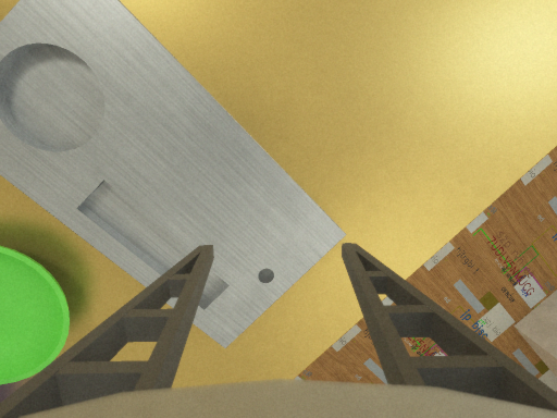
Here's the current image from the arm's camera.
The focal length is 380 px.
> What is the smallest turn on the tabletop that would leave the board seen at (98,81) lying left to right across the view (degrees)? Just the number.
46
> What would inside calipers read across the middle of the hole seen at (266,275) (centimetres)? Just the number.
1
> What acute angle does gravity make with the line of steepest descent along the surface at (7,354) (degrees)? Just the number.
51
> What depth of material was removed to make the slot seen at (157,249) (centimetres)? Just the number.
1
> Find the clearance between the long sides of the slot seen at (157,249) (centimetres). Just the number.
2
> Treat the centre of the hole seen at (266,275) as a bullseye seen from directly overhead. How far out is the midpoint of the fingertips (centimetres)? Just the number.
5
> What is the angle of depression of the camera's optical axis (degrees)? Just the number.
72
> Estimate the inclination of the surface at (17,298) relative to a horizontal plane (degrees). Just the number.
0
